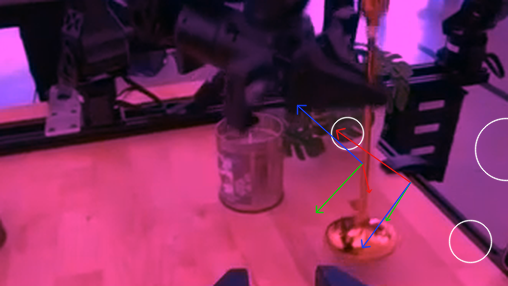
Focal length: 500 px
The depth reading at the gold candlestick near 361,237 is 19.7 in.
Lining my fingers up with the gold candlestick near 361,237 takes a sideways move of 4.7 in to the right.
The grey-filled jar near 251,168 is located 17.0 in from the end effector's fingertips.
